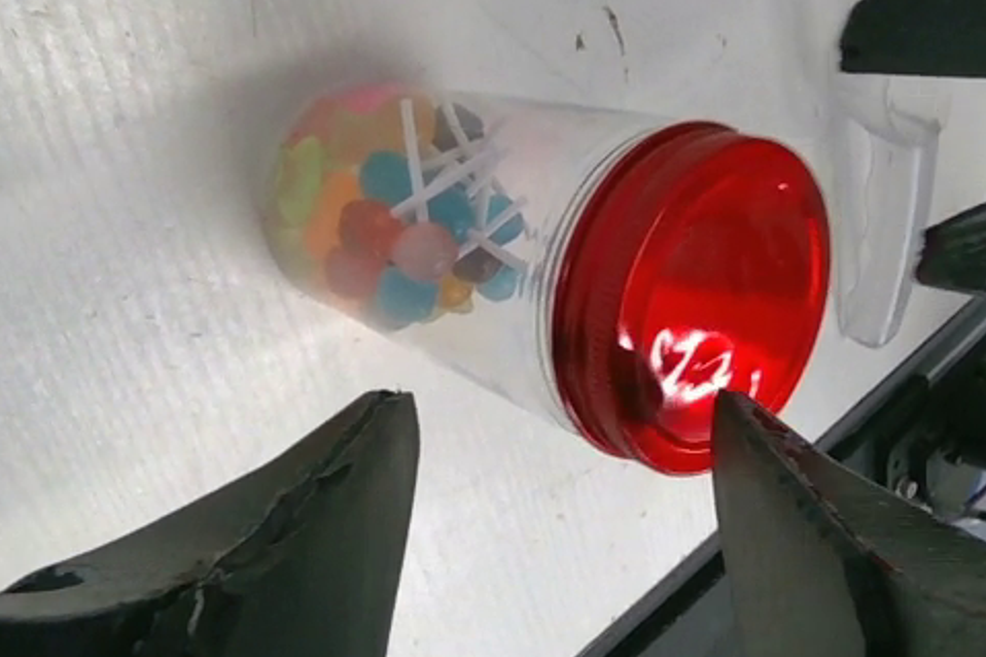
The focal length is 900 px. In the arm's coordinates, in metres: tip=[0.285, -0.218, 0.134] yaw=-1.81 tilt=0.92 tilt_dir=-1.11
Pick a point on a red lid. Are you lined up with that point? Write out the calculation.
Red lid: pixel (694, 277)
Spot straight below the gripper: (243, 266)
Error right in the picture ≈ 0.020 m
Error up in the picture ≈ 0.021 m
Picture right, in the arm's axes = (cos(yaw), sin(yaw)) = (cos(-1.81), sin(-1.81)) = (-0.237, -0.972)
Picture up, in the arm's axes = (-sin(yaw), cos(yaw)) = (0.972, -0.237)
Move = error right · picture right + error up · picture up = 0.020 · (-0.237, -0.972) + 0.021 · (0.972, -0.237) = (0.016, -0.024) m
Goal = tip + move = (0.285, -0.218) + (0.016, -0.024) = (0.301, -0.242) m
Length of the move = √(0.016² + (-0.024)²) = 0.029 m
Lined up (within 0.02 m)? 0.029 ≥ 0.02, so no
